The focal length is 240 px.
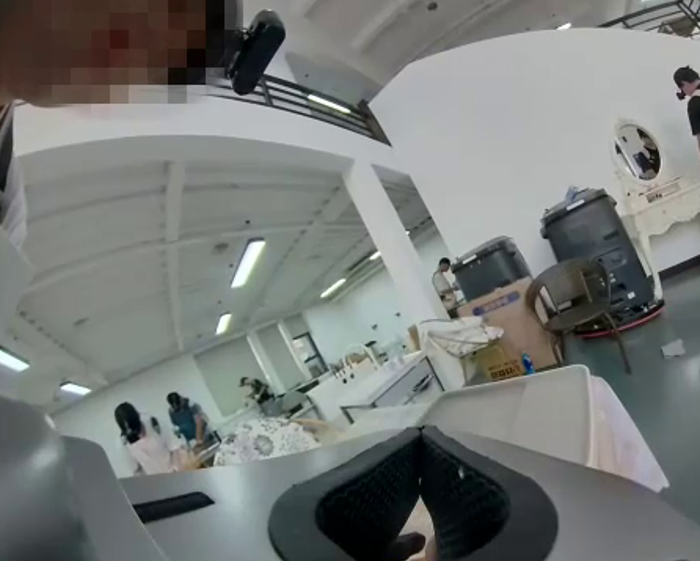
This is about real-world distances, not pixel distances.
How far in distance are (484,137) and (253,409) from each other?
20.506 ft

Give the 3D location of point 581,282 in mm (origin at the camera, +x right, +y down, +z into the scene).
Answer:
(1391, -40, 1018)

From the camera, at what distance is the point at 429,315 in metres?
1.784

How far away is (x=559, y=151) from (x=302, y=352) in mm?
5753

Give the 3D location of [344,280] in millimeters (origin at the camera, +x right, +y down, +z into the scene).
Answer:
(-126, -3, 5403)

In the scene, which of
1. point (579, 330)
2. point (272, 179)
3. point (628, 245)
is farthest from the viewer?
point (272, 179)

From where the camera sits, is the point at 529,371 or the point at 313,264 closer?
the point at 529,371

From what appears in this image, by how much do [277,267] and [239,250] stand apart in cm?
111.5

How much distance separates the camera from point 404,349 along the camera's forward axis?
566.1 cm

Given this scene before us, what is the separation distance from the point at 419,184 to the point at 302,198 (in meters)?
1.351

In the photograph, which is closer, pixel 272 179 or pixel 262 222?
pixel 272 179

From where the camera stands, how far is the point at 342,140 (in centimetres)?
214.2

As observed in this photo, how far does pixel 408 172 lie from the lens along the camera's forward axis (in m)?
2.683

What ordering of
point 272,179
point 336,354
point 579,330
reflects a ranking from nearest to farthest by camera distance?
point 579,330 → point 272,179 → point 336,354

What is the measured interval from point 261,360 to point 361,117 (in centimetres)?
504.6

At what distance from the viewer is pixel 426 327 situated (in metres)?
1.314

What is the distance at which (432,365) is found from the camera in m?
1.675

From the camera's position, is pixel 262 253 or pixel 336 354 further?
pixel 336 354

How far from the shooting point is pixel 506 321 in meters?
1.378

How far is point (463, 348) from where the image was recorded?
112.6 centimetres

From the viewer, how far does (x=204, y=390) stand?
15.260 ft

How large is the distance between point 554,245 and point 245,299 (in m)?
4.914

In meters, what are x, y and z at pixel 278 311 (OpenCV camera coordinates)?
(-1.621, 0.678, 5.444)
